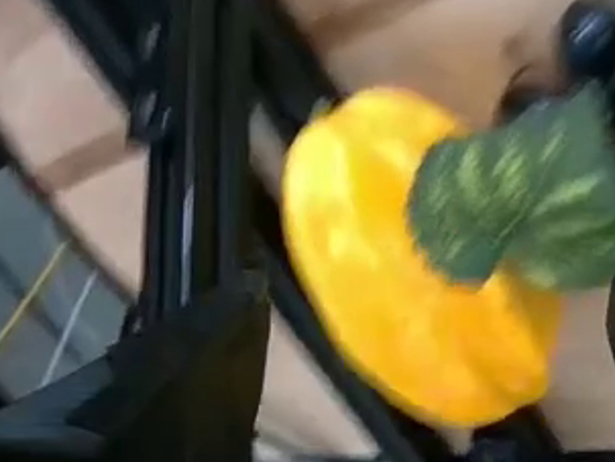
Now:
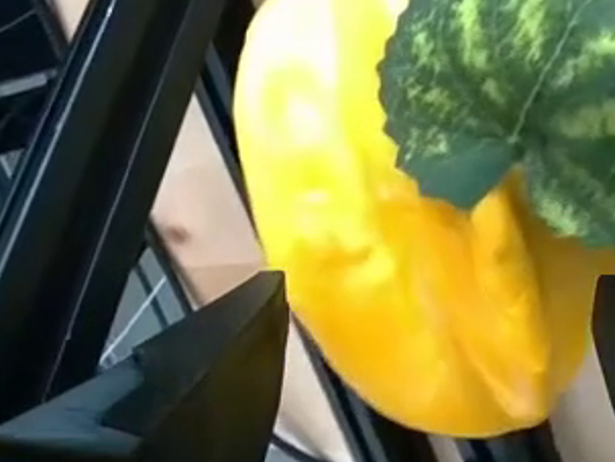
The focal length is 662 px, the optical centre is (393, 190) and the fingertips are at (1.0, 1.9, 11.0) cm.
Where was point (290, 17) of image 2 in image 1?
[314, 165]
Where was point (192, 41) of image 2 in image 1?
[235, 185]
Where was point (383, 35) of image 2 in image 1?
[401, 183]
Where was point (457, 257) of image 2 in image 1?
[477, 313]
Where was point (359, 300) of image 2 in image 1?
[406, 348]
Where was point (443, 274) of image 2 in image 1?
[468, 324]
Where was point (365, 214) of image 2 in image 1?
[399, 295]
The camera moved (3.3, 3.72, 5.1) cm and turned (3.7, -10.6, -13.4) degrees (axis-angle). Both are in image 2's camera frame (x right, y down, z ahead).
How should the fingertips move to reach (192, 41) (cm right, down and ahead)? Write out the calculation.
Same point in image 1: (235, 185)
Lens distortion: small
Corrected for the turn = (235, 185) rotated by (-3.7, 10.6, 13.4) degrees = (360, 206)
Parallax in x = 360 − 192 = 168 px
Pixels from centre = 360 − 393 = -33 px
Depth = (focal length × move right − pixels from centre × move ahead) ÷ parallax = (662 × 3.3 − (-33) × 5.1) ÷ 168 = (2184.6 − (-168.3)) ÷ 168 = 2352.9 ÷ 168 = 14.0 cm
Right of the camera = (x − centre x) × depth ÷ focal length = (192 − 393) × 14.0 ÷ 662 = -4.3 cm
Down from the camera = (y − centre y) × depth ÷ focal length = (41 − 190) × 14.0 ÷ 662 = -3.2 cm
From the fingertips = (right, down, depth) − fingertips = (-4.3, -3.2, 14.0) − (1.0, 1.9, 11.0) = (-5.3, -5.1, 3.0) cm
Between the fingers? no
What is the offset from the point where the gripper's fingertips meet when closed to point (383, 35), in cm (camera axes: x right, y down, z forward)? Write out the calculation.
Same point in image 1: (401, 183)
Lens distortion: small
Corrected for the turn = (401, 183) rotated by (-3.7, 10.6, 13.4) degrees = (521, 242)
Parallax in y = 242 − 35 = 207 px
Pixels from centre = 242 − 190 = 52 px
Depth = (focal length × move down − pixels from centre × move ahead) ÷ parallax = (662 × 3.72 − 52 × 5.1) ÷ 207 = (2462.64 − 265.2) ÷ 207 = 2197.44 ÷ 207 = 10.6 cm
Right of the camera = (x − centre x) × depth ÷ focal length = (383 − 393) × 10.6 ÷ 662 = -0.2 cm
Down from the camera = (y − centre y) × depth ÷ focal length = (35 − 190) × 10.6 ÷ 662 = -2.5 cm
From the fingertips = (right, down, depth) − fingertips = (-0.2, -2.5, 10.6) − (1.0, 1.9, 11.0) = (-1.2, -4.4, -0.4) cm
Between the fingers? no
